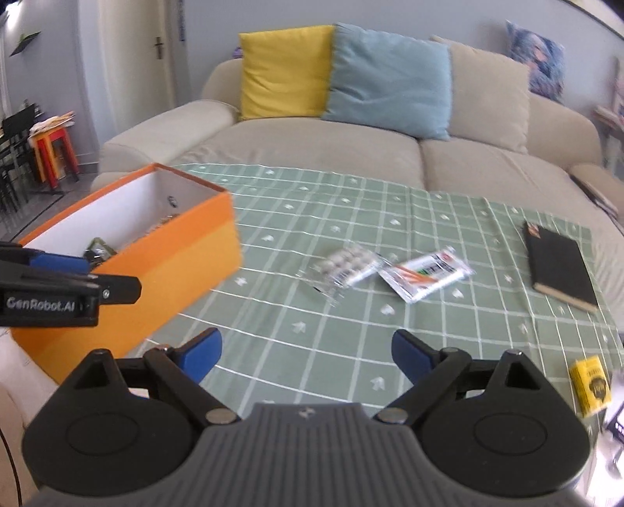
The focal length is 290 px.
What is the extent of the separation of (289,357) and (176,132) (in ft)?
2.954

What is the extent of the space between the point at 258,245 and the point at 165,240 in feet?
0.572

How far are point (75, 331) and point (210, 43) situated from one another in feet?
5.304

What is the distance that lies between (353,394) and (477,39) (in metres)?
1.481

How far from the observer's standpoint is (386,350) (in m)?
0.296

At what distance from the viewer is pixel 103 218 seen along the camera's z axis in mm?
387

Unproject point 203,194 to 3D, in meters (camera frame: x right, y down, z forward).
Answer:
(-0.141, -0.093, 0.371)

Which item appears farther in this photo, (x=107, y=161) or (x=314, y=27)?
(x=314, y=27)

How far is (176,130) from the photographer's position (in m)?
0.868

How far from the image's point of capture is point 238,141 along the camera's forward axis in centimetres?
80.8

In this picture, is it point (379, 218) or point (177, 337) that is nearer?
point (177, 337)

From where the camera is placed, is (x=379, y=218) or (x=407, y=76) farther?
(x=407, y=76)

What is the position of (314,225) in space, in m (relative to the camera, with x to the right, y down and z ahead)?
(0.011, -0.062, 0.476)

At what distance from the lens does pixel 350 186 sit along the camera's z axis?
0.590 m

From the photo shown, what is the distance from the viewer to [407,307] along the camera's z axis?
34.1 centimetres

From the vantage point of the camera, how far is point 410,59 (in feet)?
2.563

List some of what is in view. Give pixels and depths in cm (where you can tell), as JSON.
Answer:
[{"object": "small yellow pack", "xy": [588, 385]}, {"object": "white sachet", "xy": [424, 275], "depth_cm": 36.5}, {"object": "orange box", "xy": [164, 268], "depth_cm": 29.2}, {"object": "black notebook", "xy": [559, 268]}]

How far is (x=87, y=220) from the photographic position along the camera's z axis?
361mm
